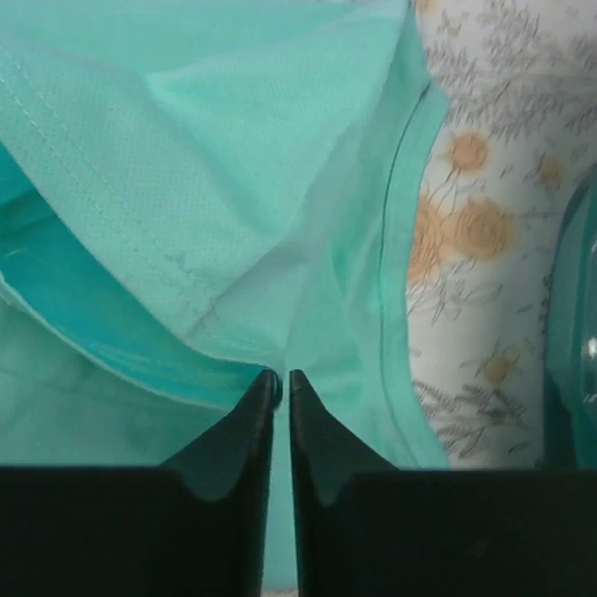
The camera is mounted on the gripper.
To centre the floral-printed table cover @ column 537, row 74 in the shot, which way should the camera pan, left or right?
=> right
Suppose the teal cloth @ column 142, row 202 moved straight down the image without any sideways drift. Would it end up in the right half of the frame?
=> no
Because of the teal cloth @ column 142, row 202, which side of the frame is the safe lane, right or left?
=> right
